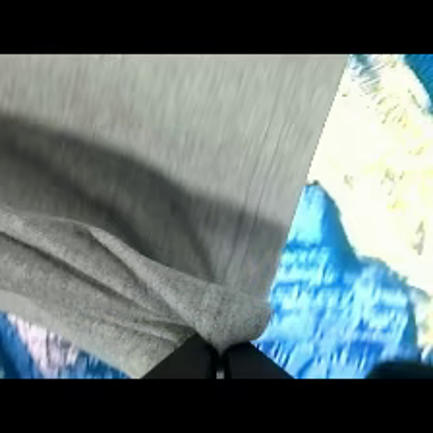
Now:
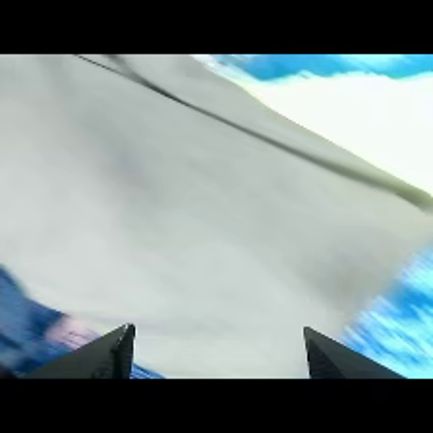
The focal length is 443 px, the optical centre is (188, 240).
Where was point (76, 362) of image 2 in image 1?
on the gripper
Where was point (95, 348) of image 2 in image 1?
on the gripper
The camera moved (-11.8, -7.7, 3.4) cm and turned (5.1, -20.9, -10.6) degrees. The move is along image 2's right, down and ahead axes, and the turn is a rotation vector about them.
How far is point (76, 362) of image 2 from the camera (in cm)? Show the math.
Match in image 1: it moves with the camera, so can't triangulate
Depth: about 14.7 cm
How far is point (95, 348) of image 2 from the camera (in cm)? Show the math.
Match in image 1: it moves with the camera, so can't triangulate
Depth: about 16.2 cm
